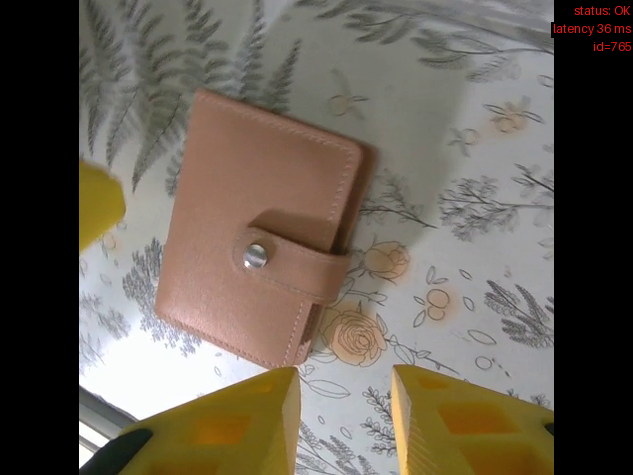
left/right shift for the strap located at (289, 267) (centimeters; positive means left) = +2.1
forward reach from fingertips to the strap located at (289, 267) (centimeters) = 6.1
